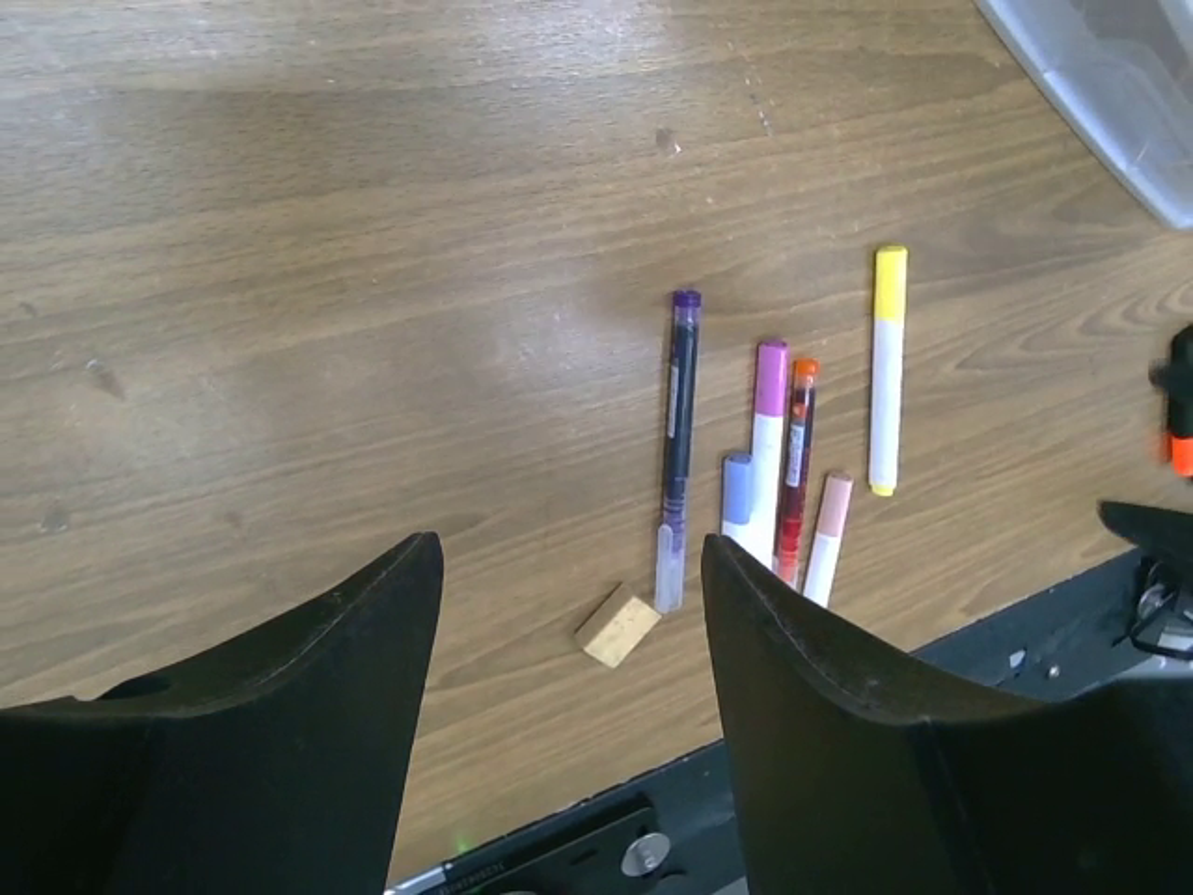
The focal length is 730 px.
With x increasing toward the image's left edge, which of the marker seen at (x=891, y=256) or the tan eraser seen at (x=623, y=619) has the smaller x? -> the marker
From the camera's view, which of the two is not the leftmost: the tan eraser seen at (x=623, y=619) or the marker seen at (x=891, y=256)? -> the marker
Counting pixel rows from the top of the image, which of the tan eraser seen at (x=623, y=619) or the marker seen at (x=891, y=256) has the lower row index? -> the marker
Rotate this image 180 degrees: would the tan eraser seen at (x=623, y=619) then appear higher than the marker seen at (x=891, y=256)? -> yes
